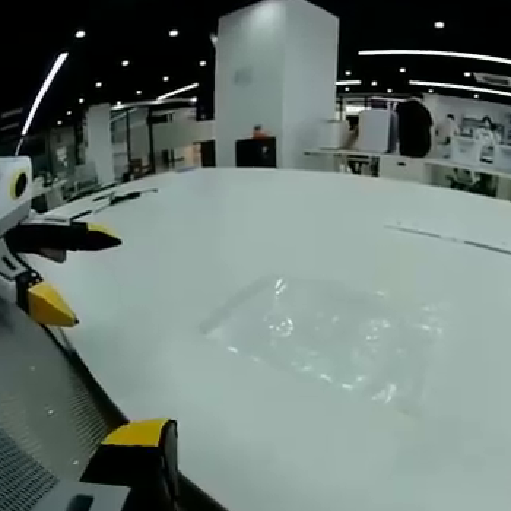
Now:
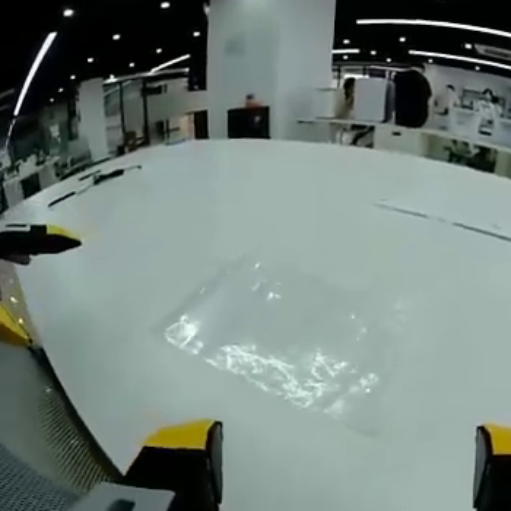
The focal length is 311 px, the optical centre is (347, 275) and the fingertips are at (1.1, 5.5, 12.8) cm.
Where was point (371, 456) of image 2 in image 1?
[416, 436]
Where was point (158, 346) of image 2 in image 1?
[200, 346]
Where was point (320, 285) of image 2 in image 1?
[349, 295]
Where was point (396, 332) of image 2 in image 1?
[423, 336]
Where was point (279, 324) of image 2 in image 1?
[316, 328]
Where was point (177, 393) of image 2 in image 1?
[223, 384]
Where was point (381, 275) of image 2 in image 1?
[404, 287]
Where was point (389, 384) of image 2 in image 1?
[424, 377]
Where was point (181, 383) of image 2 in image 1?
[227, 376]
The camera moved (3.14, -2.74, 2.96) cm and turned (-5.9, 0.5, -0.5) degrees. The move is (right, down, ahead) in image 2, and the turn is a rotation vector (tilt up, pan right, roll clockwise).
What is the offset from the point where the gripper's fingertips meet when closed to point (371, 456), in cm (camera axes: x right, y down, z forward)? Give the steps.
Same point in image 1: (416, 436)
Lens distortion: too large to triangulate
Depth by eye ≈ 18.9 cm
Right of the camera ≈ 1.7 cm
Down from the camera ≈ 12.5 cm
Offset = (right, down, depth) - fingertips = (1.7, 12.5, 18.9) - (1.1, 5.5, 12.8) = (0.6, 7.0, 6.1) cm
Between the fingers? no
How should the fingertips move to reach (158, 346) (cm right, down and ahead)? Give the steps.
Same point in image 1: (200, 346)
Lens distortion: too large to triangulate
Depth by eye ≈ 25.6 cm
Right of the camera ≈ -18.3 cm
Down from the camera ≈ 6.9 cm
Offset = (right, down, depth) - fingertips = (-18.3, 6.9, 25.6) - (1.1, 5.5, 12.8) = (-19.4, 1.4, 12.8) cm
Between the fingers? no
